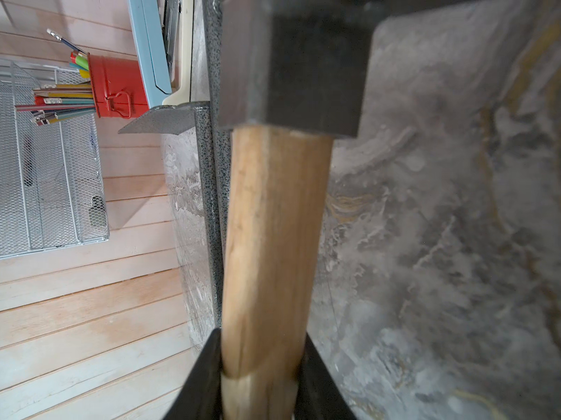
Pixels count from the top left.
Q: How far from the camera would you say the point at <181, 356> is?
A: 60cm B: 43cm
A: A
Q: How far from the camera would you say the point at <379, 179> is?
A: 10cm B: 15cm
A: A
Q: How far from the camera would you say the point at <98, 335> is?
A: 51cm B: 32cm
A: A
Q: How far from the camera would you say the point at <293, 350> is?
A: 6cm B: 3cm
A: A
Q: How far from the camera would you say the point at <417, 376> is?
A: 19cm B: 10cm
A: B
Q: How far from the camera would you say the point at <58, 331> is?
A: 69cm B: 47cm
A: B
